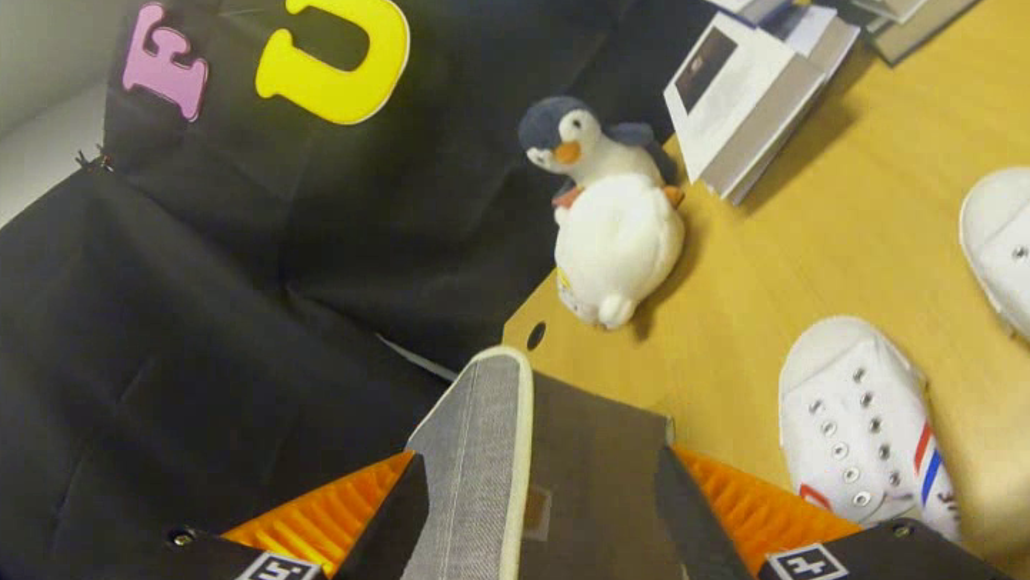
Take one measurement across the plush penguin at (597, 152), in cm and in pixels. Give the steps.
Real span ≈ 16.0 cm
Edges: (531, 161), (657, 145)
Span in the image = √((657 - 531)² + (161 - 145)²) = 127 px
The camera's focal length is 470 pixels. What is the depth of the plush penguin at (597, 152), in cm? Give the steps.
Depth = focal length · real span / span in the image = 470 · 16.0 / 127 = 59.2 cm
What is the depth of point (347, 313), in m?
1.085
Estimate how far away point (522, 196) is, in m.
0.852
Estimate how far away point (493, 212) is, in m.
0.884
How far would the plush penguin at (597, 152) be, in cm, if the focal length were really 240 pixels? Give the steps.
Depth = focal length · real span / span in the image = 240 · 16.0 / 127 = 30.2 cm
